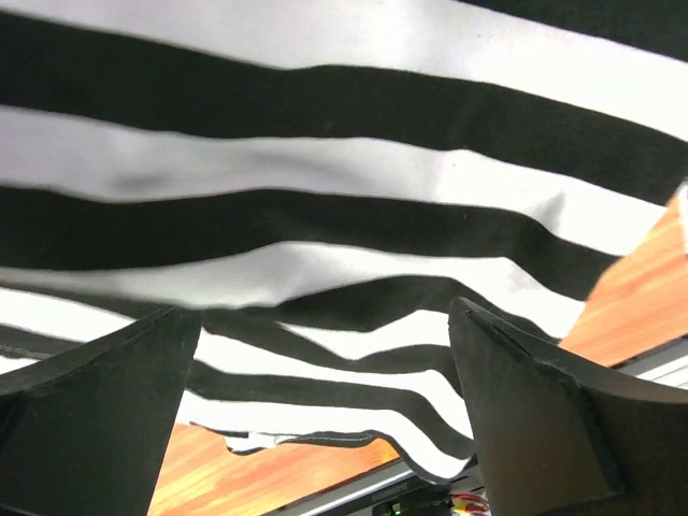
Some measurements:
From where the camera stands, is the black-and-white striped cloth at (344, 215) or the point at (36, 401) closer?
point at (36, 401)
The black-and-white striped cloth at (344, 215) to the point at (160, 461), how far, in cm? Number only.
9.1
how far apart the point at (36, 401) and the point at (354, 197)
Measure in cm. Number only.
9.3
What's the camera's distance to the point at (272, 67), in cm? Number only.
10.1
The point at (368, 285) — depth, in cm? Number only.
14.6
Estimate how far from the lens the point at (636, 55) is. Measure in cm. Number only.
11.1
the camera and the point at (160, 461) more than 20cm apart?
No
